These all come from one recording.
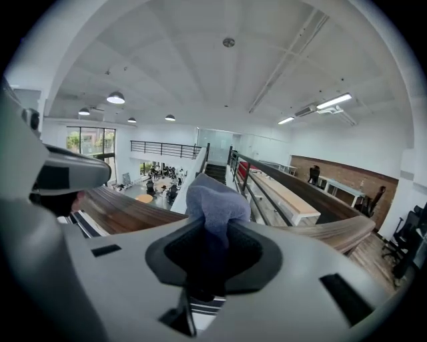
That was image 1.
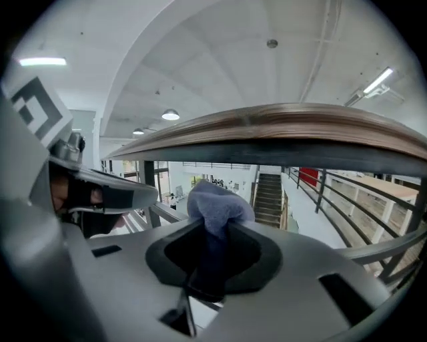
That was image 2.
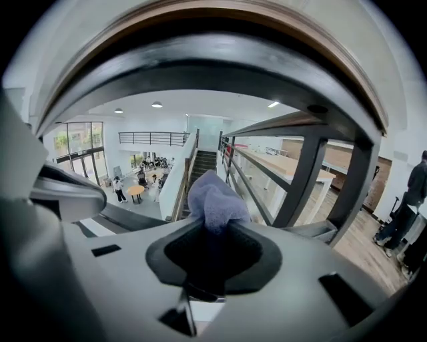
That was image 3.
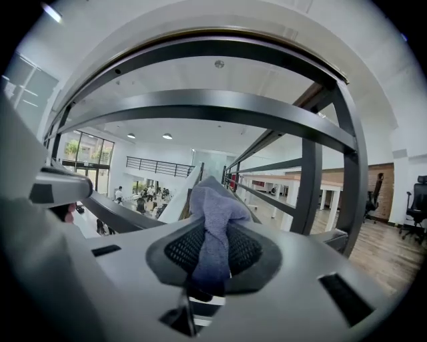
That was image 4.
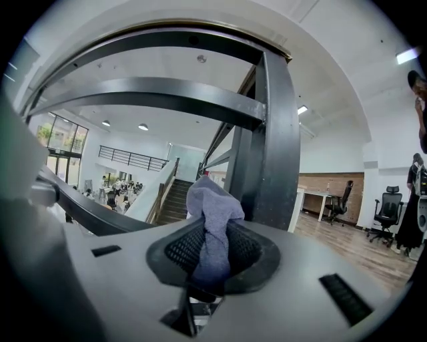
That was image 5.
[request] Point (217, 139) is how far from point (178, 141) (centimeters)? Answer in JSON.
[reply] {"estimate_cm": 637}
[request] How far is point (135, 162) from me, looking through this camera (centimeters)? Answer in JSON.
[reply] {"estimate_cm": 573}
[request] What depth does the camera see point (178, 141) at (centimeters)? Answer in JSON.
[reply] {"estimate_cm": 646}
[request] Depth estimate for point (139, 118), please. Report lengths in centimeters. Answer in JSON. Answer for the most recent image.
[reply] {"estimate_cm": 518}
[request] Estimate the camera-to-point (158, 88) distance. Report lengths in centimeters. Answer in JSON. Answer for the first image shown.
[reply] {"estimate_cm": 355}
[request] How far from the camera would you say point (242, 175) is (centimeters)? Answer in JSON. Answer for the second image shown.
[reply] {"estimate_cm": 645}
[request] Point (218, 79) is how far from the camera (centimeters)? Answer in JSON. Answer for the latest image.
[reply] {"estimate_cm": 262}
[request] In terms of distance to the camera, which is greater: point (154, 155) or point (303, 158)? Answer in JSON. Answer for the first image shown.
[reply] {"estimate": "point (154, 155)"}
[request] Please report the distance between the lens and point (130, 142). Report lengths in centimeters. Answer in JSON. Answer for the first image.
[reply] {"estimate_cm": 680}
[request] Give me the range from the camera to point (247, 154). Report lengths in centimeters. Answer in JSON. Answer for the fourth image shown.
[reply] {"estimate_cm": 117}
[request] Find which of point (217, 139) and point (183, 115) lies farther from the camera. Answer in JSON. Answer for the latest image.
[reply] {"estimate": "point (183, 115)"}
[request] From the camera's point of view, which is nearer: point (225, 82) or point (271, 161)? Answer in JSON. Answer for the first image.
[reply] {"estimate": "point (225, 82)"}
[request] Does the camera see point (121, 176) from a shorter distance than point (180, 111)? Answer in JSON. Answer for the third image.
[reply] {"estimate": false}
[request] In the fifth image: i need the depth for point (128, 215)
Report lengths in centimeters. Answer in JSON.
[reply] {"estimate_cm": 182}
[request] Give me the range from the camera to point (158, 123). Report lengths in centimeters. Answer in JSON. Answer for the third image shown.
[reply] {"estimate_cm": 598}
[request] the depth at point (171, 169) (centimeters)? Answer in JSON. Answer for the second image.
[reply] {"estimate_cm": 825}
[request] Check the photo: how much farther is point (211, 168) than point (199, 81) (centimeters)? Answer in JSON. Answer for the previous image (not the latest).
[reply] {"estimate_cm": 524}
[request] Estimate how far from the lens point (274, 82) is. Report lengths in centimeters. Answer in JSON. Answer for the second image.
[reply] {"estimate_cm": 268}
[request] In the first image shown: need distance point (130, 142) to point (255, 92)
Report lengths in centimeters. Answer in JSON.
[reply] {"estimate_cm": 929}
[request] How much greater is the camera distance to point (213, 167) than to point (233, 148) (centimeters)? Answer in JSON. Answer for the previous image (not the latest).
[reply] {"estimate_cm": 166}
